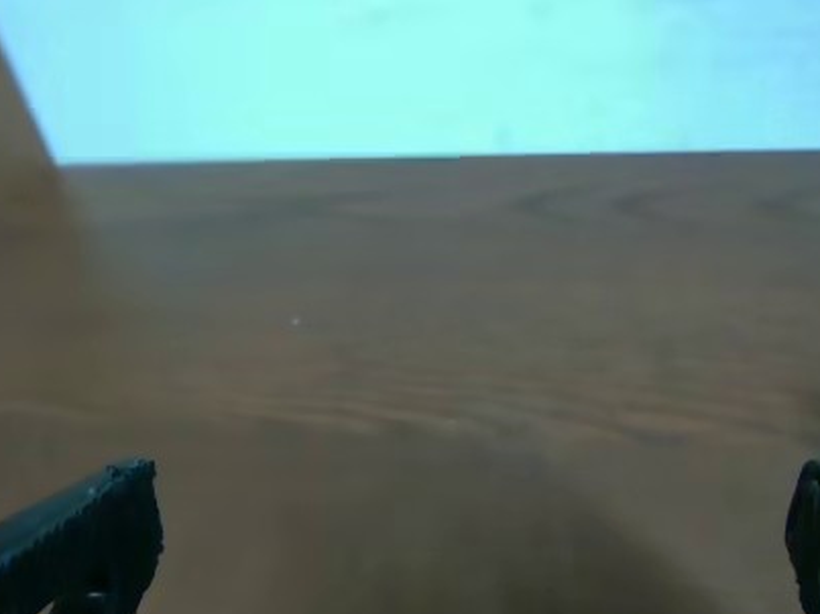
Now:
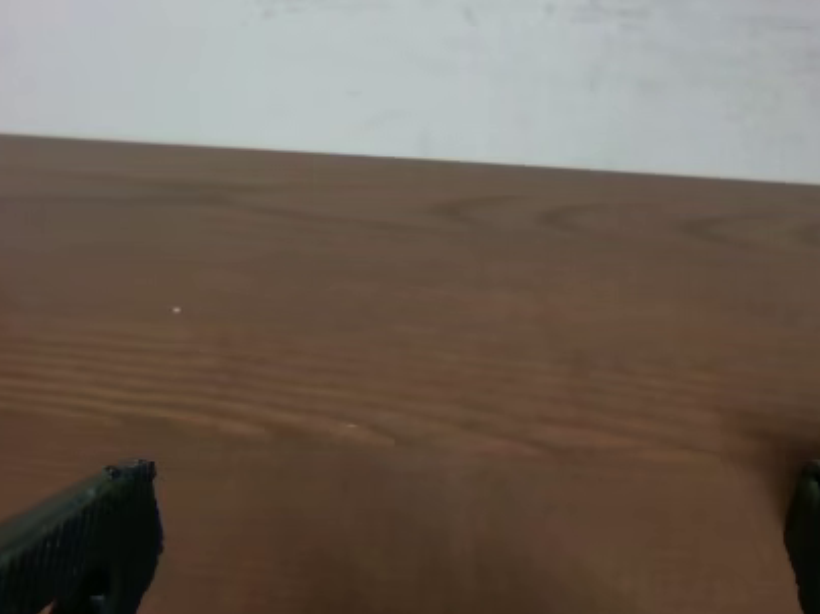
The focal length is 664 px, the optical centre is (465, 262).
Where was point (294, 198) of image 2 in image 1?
[385, 204]
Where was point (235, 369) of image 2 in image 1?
[348, 371]
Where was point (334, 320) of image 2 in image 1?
[431, 321]
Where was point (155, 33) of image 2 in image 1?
[249, 61]
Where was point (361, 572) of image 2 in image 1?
[471, 549]
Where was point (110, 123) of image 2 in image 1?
[216, 145]
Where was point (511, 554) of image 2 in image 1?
[602, 532]
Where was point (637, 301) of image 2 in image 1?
[715, 287]
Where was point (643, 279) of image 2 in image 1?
[721, 264]
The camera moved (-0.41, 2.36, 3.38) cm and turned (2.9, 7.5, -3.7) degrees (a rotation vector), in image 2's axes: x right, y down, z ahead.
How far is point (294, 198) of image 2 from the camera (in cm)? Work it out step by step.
Match in image 1: (385, 204)
Lens distortion: small
With the camera's turn undone = (385, 204) rotated by (-2.9, -7.5, 3.7) degrees = (298, 229)
Shift in y = 229 - 198 = 31 px
Pixels from centre = 229 - 262 = -33 px
Depth = (focal length * move down - pixels from centre * move ahead) / shift = (664 * 2.36 - (-33) * 3.38) / 31 = (1567.04 - (-111.54)) / 31 = 1678.58 / 31 = 54.1 cm
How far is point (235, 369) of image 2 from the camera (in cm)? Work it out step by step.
Match in image 1: (348, 371)
Lens distortion: small
With the camera's turn undone = (348, 371) rotated by (-2.9, -7.5, 3.7) degrees = (246, 399)
Shift in y = 399 - 369 = 30 px
Pixels from centre = 399 - 262 = 137 px
Depth = (focal length * move down - pixels from centre * move ahead) / shift = (664 * 2.36 - 137 * 3.38) / 30 = (1567.04 - 463.06) / 30 = 1103.98 / 30 = 36.8 cm
